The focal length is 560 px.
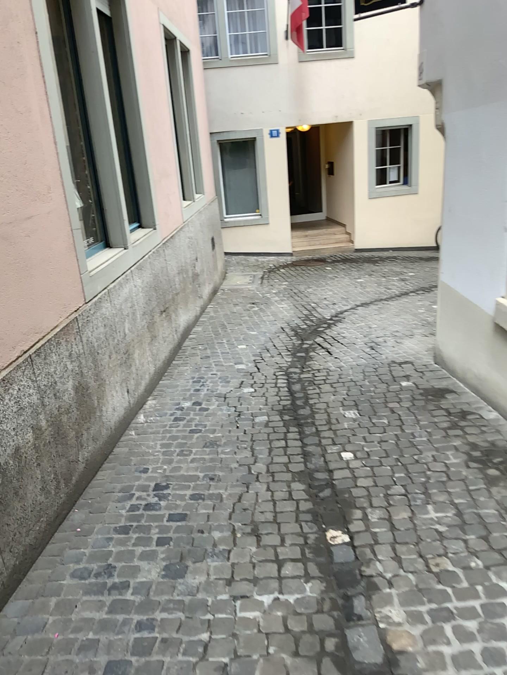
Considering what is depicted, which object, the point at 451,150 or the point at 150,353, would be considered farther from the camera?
the point at 150,353

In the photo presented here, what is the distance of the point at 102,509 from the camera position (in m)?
2.94

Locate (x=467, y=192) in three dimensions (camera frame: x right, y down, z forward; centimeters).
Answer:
(146, -93, 381)

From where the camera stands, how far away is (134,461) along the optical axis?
347cm

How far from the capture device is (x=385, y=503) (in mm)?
2820

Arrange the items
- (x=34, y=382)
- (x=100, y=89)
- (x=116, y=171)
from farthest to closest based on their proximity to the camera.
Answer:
(x=116, y=171) → (x=100, y=89) → (x=34, y=382)

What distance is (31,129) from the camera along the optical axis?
9.02 ft

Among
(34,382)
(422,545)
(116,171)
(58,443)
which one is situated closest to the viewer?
(422,545)

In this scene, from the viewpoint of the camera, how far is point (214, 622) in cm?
209

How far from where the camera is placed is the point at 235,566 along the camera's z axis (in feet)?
7.93

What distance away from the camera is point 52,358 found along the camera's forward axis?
2891 mm

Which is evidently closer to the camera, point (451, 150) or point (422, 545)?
point (422, 545)

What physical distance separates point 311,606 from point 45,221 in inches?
87.6

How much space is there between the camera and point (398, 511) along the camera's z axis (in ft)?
8.98

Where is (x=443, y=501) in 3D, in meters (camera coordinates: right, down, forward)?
(0.95, 0.85, 2.78)

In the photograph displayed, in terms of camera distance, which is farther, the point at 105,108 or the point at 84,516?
the point at 105,108

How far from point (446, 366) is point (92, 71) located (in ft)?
11.5

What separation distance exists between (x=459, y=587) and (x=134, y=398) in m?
2.72

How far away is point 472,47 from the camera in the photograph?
11.7 feet

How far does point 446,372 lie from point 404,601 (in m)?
2.76

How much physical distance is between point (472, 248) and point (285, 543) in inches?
96.8

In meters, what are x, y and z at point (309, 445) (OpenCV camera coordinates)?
(0.36, 0.73, 3.55)

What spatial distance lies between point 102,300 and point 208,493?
1.51m
